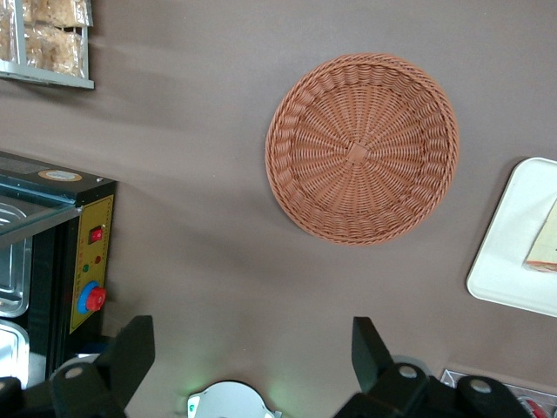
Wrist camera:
1. Compute the lateral displacement of the round reddish-brown wicker basket at <361, 148> from the center of the fingertips. (Unit: m) Format: JSON Use signs: + is right.
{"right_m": 0.147}
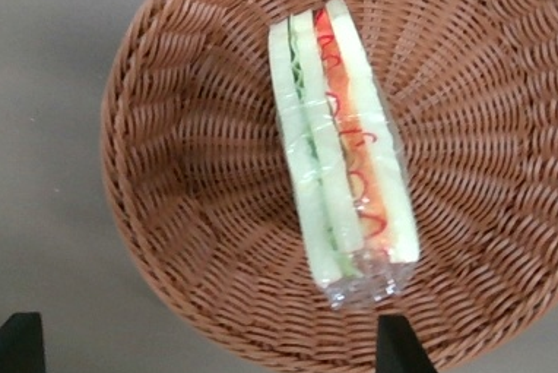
2. Compute the lateral displacement of the basket at <516, 75> from the center of the fingertips. (Unit: m) Format: JSON Use signs: + is right.
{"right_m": 0.170}
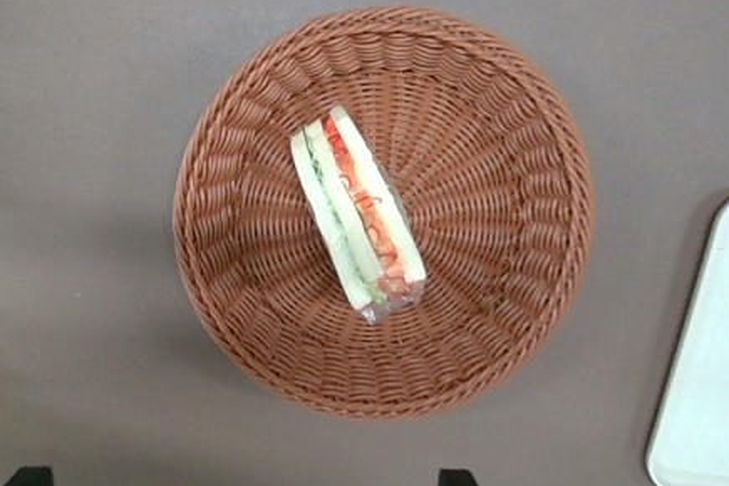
3. Compute the lateral displacement of the basket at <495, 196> from the center of the fingertips. (Unit: m) Format: JSON Use signs: + is right.
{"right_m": 0.162}
